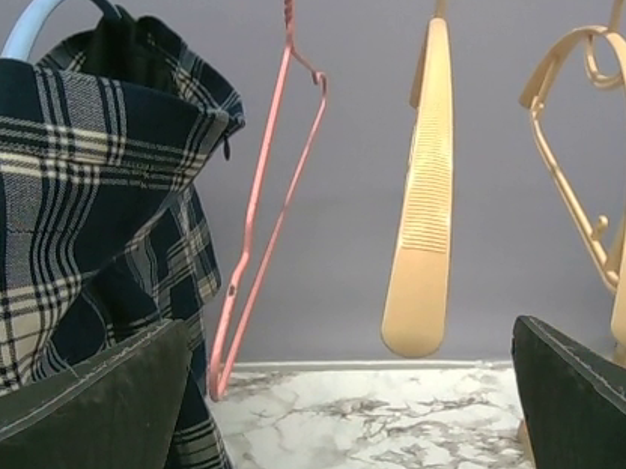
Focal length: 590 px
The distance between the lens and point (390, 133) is 28.9 inches.
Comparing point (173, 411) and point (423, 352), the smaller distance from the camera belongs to point (173, 411).
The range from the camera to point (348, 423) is 29.7 inches.
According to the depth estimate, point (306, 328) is 33.5 inches from the camera.
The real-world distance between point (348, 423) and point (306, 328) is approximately 6.1 inches.
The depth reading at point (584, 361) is 4.1 inches.
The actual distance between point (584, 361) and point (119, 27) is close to 18.4 inches.
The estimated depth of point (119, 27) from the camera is 19.0 inches.
